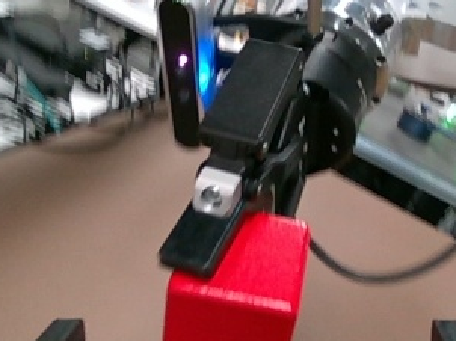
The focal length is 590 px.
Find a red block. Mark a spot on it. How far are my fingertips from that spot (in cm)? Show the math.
Where the fingertips would meet: at (260, 331), depth ≈ 16.4 cm
Red block: at (236, 299), depth ≈ 26.5 cm
Forward = object depth − fingertip depth = 26.5 − 16.4 = 10.1 cm
Right of the fingertips ≈ -1.7 cm
Down from the fingertips ≈ 2.3 cm
Distance = √(forward² + right² + down²) = √(10.1² + (-1.7)² + 2.3²) = 10.5 cm
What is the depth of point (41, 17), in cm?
124.9
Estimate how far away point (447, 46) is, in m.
0.438
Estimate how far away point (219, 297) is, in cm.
26.5
